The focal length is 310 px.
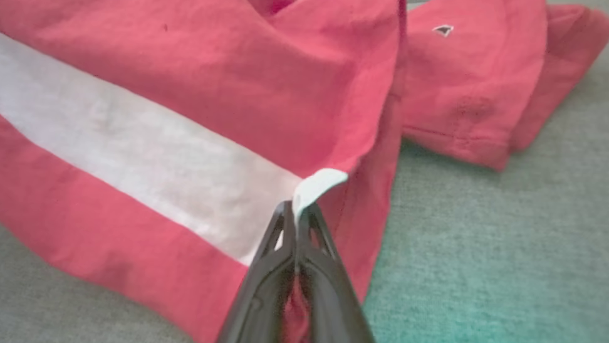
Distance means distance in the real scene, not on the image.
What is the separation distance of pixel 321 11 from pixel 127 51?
0.250 feet

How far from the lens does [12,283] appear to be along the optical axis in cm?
11.9

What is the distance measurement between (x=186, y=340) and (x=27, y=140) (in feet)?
0.35

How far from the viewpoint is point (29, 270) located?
122 mm

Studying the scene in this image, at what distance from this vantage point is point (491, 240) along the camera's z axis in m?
0.10

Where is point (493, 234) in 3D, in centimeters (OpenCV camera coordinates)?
(6.3, 2.1, 10.3)

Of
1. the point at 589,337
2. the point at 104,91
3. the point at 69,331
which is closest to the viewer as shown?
the point at 589,337

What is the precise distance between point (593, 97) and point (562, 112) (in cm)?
2.1

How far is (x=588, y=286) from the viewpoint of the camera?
0.289 ft

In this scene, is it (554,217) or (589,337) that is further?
(554,217)

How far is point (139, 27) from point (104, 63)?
0.064 feet

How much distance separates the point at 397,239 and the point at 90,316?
0.11 meters

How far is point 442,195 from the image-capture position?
4.53 inches

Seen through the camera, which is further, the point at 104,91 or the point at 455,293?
the point at 104,91

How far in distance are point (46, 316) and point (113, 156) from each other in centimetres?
6.5

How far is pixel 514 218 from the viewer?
0.346ft

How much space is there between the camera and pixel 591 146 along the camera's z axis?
121mm

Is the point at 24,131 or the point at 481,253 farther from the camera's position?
the point at 24,131

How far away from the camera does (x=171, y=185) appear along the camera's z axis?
0.12 meters

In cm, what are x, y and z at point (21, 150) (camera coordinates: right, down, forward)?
(-11.7, -0.9, 12.1)

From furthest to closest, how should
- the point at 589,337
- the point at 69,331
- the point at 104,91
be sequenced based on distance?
the point at 104,91 > the point at 69,331 > the point at 589,337

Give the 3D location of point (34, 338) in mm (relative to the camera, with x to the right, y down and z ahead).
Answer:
(-98, 61, 103)

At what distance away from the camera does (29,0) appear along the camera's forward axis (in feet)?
0.41
